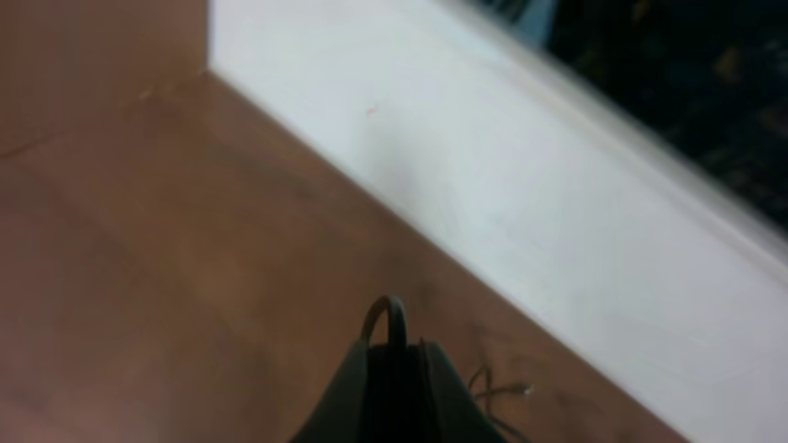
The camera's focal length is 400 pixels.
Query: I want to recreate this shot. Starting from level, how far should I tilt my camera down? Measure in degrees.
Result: 49 deg
